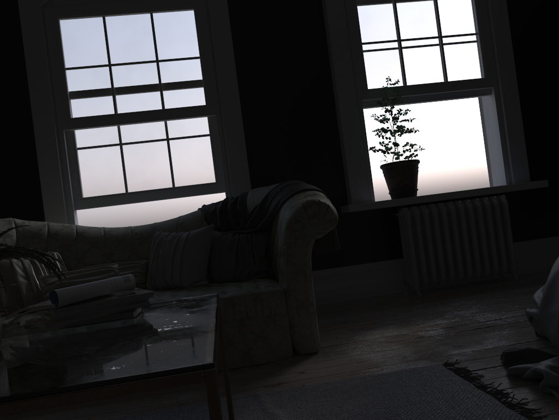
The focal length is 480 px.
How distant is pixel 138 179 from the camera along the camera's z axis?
14.7 ft

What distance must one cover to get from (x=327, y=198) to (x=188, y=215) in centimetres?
133

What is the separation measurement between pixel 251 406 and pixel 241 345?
0.71m

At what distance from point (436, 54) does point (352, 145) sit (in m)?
1.28

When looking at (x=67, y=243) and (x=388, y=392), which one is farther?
(x=67, y=243)

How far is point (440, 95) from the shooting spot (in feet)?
15.8

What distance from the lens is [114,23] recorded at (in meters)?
4.44

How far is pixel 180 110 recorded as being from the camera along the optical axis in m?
4.46

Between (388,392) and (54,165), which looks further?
(54,165)

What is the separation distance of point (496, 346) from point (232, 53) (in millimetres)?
3325

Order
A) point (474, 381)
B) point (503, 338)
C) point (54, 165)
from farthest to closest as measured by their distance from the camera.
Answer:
point (54, 165), point (503, 338), point (474, 381)

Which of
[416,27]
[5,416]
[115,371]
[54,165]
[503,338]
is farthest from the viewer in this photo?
[416,27]

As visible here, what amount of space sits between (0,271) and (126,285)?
15.9 inches

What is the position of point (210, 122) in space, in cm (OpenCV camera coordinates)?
(-65, -91, 454)

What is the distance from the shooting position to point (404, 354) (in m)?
2.73

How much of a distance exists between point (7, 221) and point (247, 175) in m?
2.00

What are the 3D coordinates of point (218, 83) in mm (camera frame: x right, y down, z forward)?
(-563, -1254, 4478)

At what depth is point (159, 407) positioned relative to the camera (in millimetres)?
2387

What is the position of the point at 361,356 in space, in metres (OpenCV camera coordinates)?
(0.48, 0.79, 2.80)

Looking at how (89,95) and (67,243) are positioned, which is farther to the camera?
(89,95)

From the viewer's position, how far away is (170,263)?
11.4 ft

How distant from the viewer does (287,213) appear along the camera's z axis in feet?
10.1

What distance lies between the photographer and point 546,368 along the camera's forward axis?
193 cm
